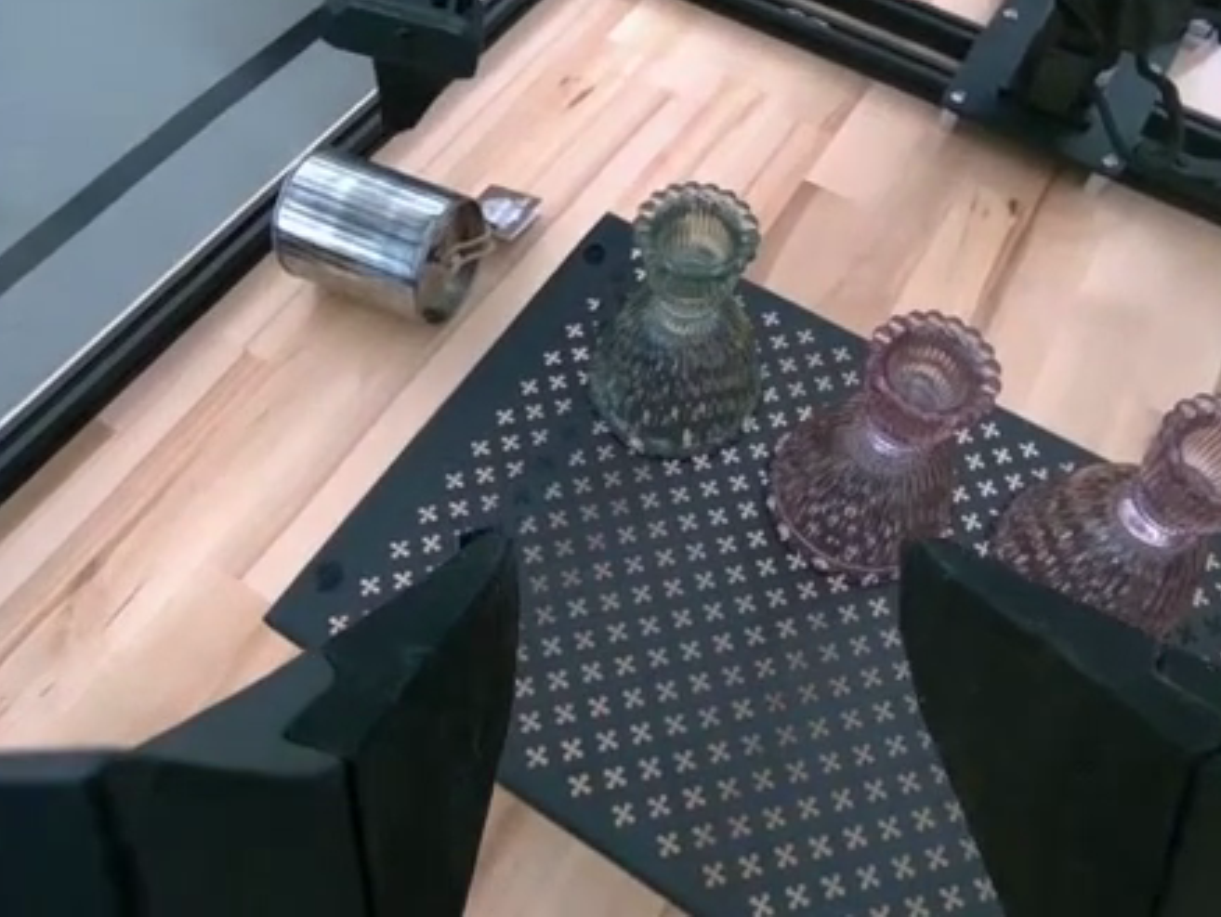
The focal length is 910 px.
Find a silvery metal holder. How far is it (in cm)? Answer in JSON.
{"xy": [383, 235], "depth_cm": 47.7}
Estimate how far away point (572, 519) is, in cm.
32.5
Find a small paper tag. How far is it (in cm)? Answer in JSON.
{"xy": [511, 207], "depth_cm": 56.3}
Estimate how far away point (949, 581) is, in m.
0.09
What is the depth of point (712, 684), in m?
0.30
